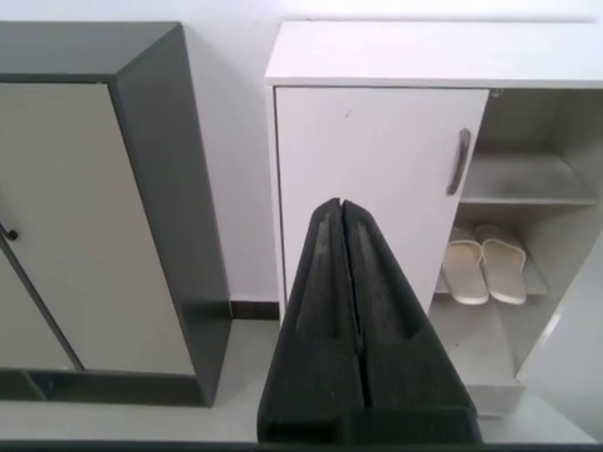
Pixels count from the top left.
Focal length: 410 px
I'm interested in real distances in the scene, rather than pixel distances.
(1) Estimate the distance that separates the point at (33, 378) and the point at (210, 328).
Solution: about 38.3 centimetres
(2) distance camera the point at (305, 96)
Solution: about 45.7 centimetres
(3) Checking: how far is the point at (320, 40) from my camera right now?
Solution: about 56.2 centimetres
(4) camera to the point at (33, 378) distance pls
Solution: about 87.4 centimetres
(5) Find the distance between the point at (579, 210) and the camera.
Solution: about 62.5 centimetres
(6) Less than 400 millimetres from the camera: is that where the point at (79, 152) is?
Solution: no
